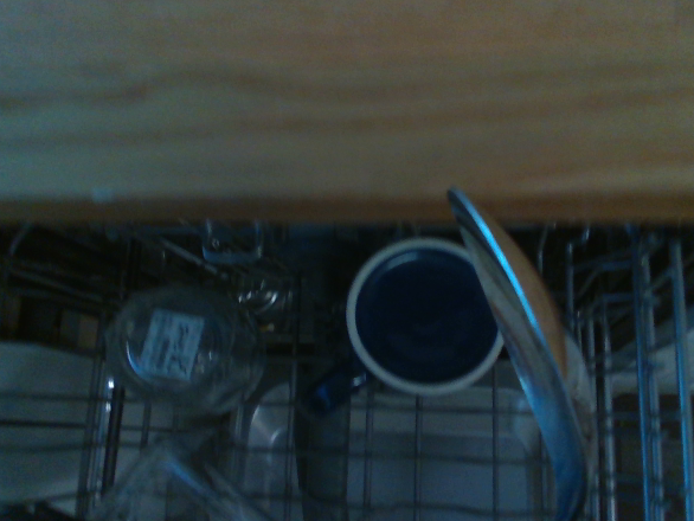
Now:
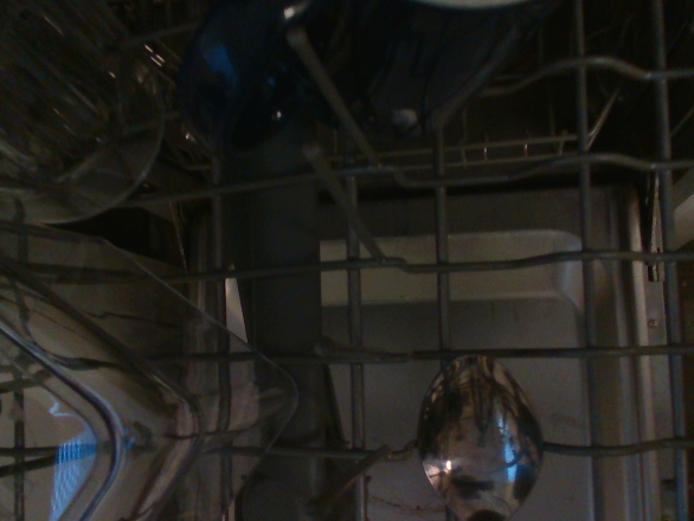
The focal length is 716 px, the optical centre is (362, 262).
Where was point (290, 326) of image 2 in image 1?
[332, 488]
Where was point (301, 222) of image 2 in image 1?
[343, 429]
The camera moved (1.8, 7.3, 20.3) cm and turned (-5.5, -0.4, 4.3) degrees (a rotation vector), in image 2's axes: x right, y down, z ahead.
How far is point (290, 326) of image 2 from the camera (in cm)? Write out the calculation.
Match in image 1: (332, 488)
Lens distortion: small
With the camera's turn undone = (332, 488) rotated by (5.5, 0.4, -4.3) degrees = (352, 416)
Disparity in y = 416 − 326 = 90 px
Pixels from centre = 416 − 262 = 154 px
Depth = (focal length × move down − pixels from centre × move ahead) ÷ disparity = (716 × 7.3 − 154 × 20.3) ÷ 90 = (5226.8 − 3126.2) ÷ 90 = 2100.6 ÷ 90 = 23.3 cm
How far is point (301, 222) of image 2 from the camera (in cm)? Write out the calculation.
Match in image 1: (343, 429)
Lens distortion: small
With the camera's turn undone = (343, 429) rotated by (5.5, 0.4, -4.3) degrees = (358, 359)
Disparity in y = 359 − 222 = 137 px
Pixels from centre = 359 − 262 = 97 px
Depth = (focal length × move down − pixels from centre × move ahead) ÷ disparity = (716 × 7.3 − 97 × 20.3) ÷ 137 = (5226.8 − 1969.1) ÷ 137 = 3257.7 ÷ 137 = 23.8 cm
